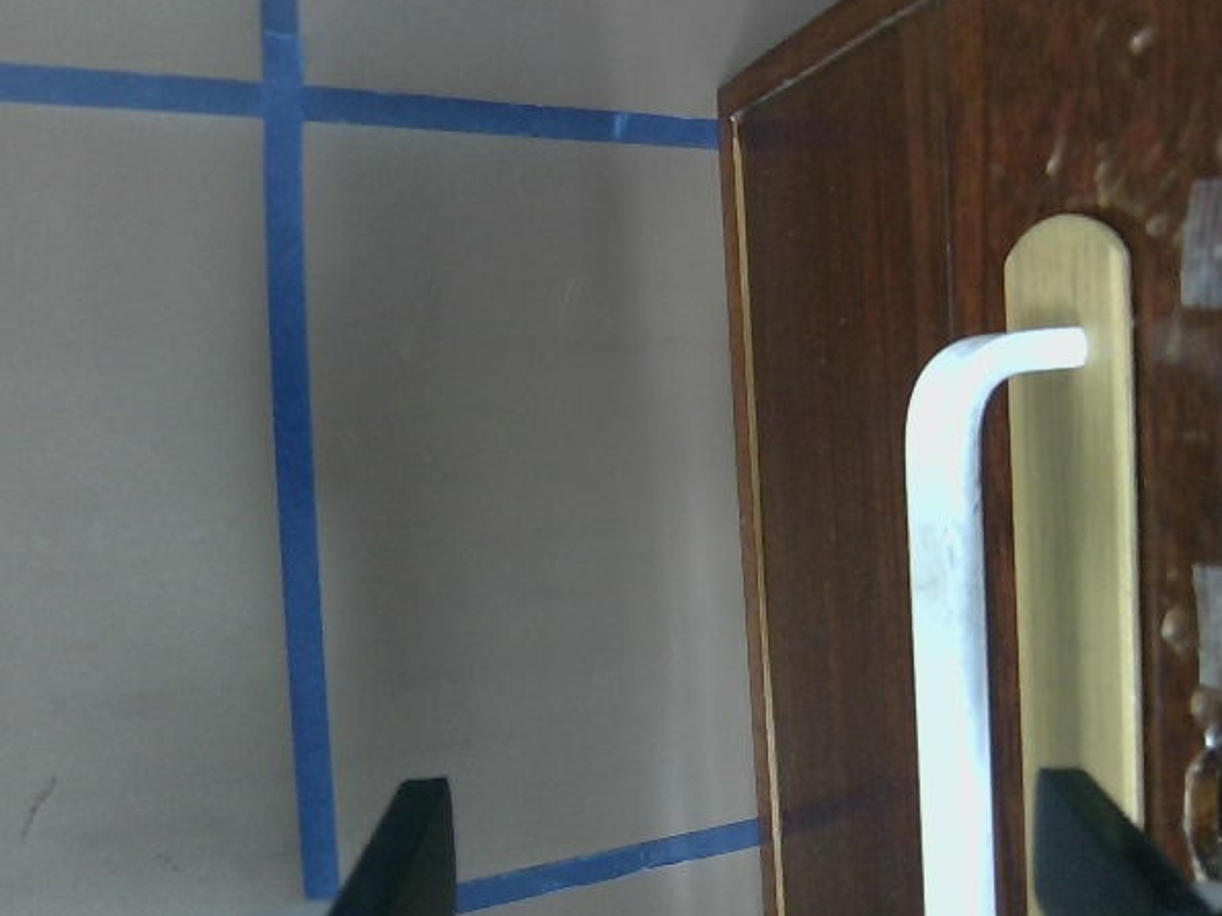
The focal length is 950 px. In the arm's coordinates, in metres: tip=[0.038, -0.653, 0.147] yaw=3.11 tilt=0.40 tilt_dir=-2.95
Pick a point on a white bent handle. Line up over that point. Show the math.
White bent handle: pixel (941, 438)
Where the gripper would land: (522, 626)
Error right in the image ≈ 0.040 m
Error up in the image ≈ 0.059 m
Image right, in the arm's axes = (cos(yaw), sin(yaw)) = (cos(3.11), sin(3.11)) = (-1.000, 0.032)
Image up, in the arm's axes = (-sin(yaw), cos(yaw)) = (-0.032, -1.000)
Move = error right * image right + error up * image up = 0.040 * (-1.000, 0.032) + 0.059 * (-0.032, -1.000) = (-0.042, -0.058) m
New position = tip + move = (0.038, -0.653) + (-0.042, -0.058) = (-0.004, -0.711) m
Length of the move = sqrt((-0.042)^2 + (-0.058)^2) = 0.072 m
Lined up to begin with (within 0.02 m)? 0.072 >= 0.02, so no
